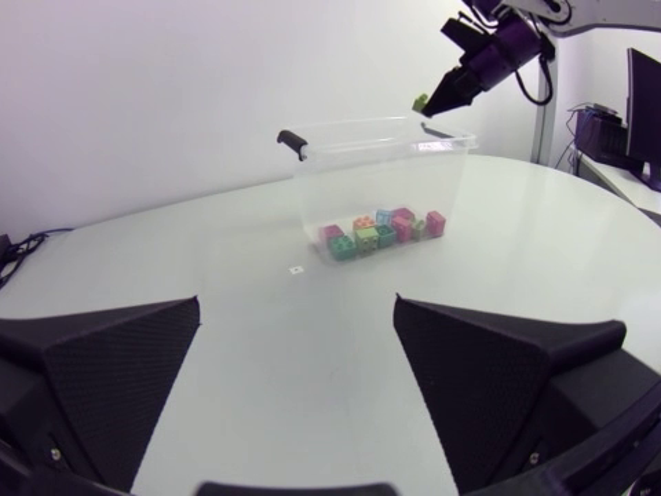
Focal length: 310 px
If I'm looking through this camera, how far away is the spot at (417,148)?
14.4 inches
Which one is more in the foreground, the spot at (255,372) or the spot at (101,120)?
the spot at (255,372)
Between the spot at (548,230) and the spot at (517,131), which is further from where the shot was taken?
the spot at (517,131)
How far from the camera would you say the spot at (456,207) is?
24.6 inches
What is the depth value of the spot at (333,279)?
17.4 inches
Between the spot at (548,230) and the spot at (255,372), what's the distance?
23.6 inches
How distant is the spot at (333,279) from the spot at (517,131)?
47.5 inches
